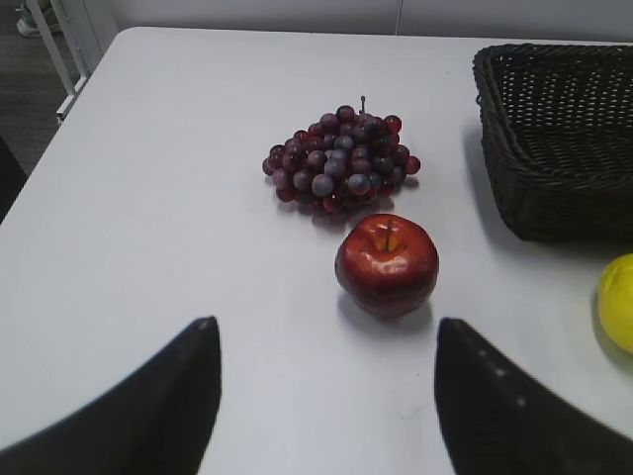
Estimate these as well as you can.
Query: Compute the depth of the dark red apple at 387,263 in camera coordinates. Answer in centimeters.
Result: About 31.5 cm from the camera.
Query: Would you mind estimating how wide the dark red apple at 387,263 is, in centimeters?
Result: roughly 6.8 cm
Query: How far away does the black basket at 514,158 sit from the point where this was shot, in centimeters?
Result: It's 35.5 cm away.
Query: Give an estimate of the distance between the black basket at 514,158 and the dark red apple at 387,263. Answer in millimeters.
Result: Best guess: 128 mm.
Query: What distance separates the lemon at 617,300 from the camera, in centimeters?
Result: I'd estimate 33.4 cm.
